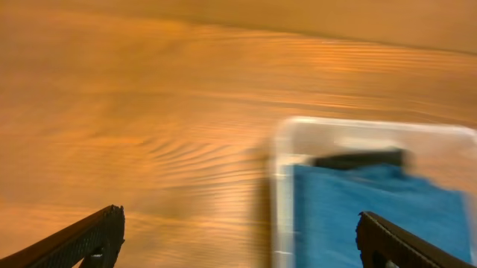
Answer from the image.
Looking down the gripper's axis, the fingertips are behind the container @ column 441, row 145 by 0.233 metres.
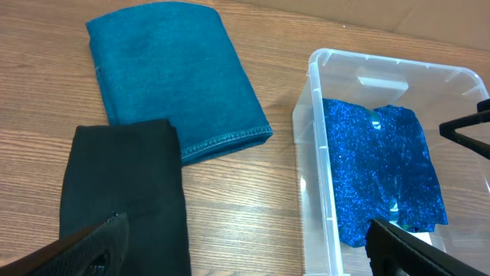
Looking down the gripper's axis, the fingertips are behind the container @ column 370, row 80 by 0.321 metres.
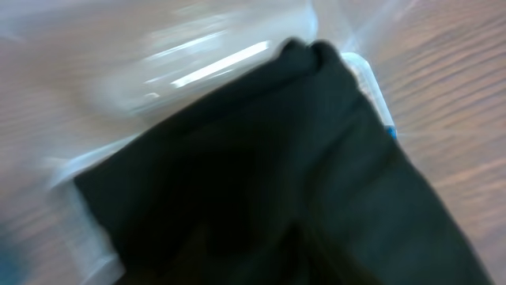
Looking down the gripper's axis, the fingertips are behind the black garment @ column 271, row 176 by 0.083 metres.
